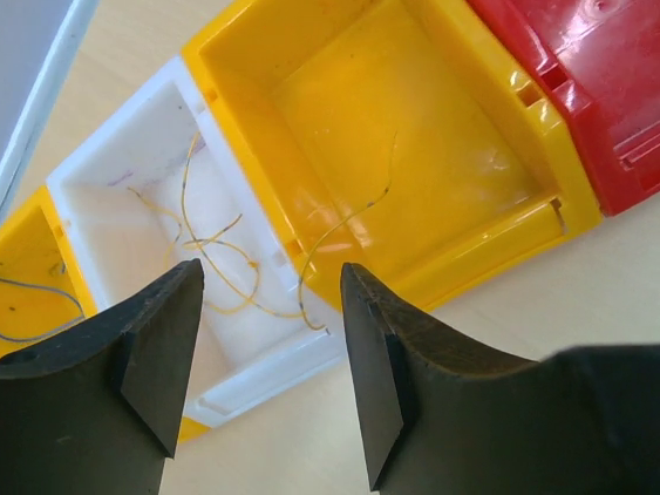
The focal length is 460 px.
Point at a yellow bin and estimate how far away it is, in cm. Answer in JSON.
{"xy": [387, 131], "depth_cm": 26.8}
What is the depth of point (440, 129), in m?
0.256
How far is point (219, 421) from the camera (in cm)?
27.4
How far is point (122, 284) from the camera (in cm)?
27.4
